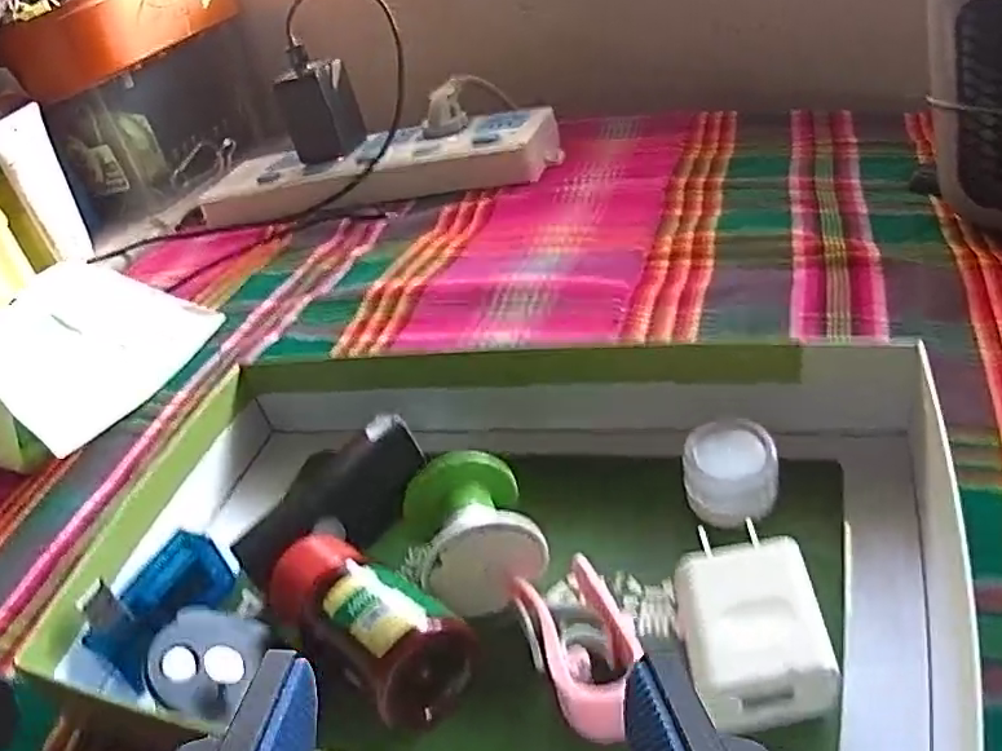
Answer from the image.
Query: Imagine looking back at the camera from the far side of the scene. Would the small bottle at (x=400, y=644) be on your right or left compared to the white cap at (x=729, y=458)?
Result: right
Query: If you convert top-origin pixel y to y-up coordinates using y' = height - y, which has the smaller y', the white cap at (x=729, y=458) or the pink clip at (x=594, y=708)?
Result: the pink clip
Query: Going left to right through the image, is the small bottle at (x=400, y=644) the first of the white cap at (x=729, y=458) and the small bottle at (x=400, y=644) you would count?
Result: yes
